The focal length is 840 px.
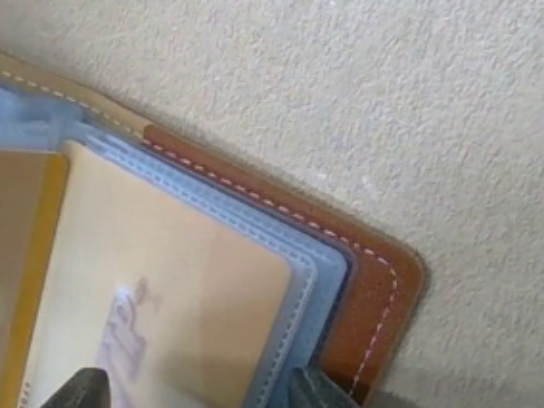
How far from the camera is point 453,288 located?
0.14 meters

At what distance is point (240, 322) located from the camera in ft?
0.48

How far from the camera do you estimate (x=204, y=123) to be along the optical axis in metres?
0.15

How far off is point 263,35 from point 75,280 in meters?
0.06

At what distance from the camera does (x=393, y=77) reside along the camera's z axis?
0.446ft

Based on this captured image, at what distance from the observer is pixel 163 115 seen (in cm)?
15.9

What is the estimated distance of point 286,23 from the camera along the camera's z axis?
0.14 m

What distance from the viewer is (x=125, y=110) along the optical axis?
0.16m

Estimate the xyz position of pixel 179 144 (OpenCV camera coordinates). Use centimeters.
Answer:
(-1.7, -1.1, 15.4)

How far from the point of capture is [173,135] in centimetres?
15.7

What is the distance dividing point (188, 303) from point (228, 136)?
3.1cm

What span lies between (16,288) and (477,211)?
90 millimetres

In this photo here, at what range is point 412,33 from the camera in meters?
0.13

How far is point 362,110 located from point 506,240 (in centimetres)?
3.1

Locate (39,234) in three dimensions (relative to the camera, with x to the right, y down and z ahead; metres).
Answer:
(-0.046, 0.006, 0.162)

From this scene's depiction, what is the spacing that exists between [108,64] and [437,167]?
0.07 metres

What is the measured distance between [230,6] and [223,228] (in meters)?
0.04

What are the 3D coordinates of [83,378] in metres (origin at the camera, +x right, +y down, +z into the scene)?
(-0.031, 0.028, 0.132)
